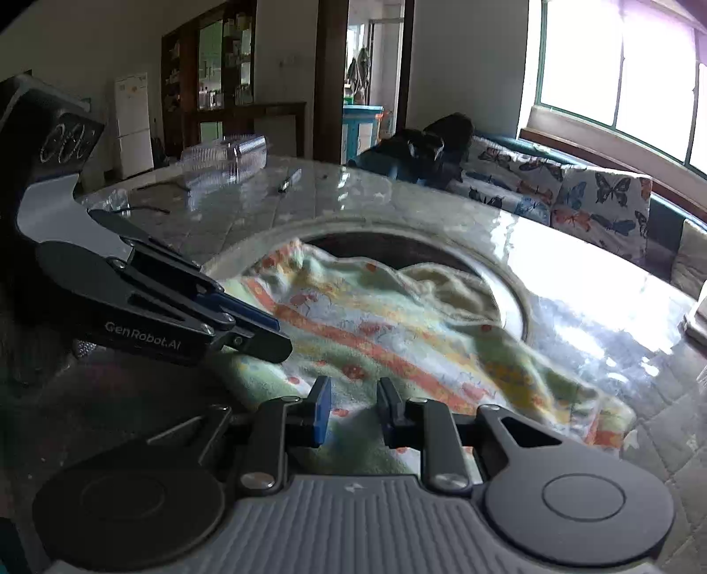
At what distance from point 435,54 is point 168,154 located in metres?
4.189

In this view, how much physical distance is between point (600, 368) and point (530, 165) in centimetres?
172.0

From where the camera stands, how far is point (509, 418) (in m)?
0.081

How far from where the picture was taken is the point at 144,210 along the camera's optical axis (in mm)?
453

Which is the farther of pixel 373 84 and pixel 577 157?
pixel 373 84

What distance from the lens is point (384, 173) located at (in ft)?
4.643

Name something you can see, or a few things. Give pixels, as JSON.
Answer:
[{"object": "clear plastic container", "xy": [226, 159]}]

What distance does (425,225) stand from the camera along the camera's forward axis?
16.59 inches

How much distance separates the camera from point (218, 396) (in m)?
0.187

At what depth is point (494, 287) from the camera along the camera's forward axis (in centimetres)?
30.7

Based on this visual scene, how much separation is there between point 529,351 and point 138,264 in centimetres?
25.3

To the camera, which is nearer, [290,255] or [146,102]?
[290,255]

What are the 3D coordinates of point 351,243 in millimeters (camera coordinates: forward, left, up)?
(367, 2, 70)

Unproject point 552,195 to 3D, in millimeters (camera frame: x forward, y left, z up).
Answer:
(1471, -1080, 597)

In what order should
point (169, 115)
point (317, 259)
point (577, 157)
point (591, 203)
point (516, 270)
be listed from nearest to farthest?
point (317, 259) → point (516, 270) → point (591, 203) → point (577, 157) → point (169, 115)

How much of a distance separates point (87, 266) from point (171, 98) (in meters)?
5.213

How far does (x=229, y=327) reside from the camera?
160 millimetres

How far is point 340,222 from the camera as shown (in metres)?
0.414
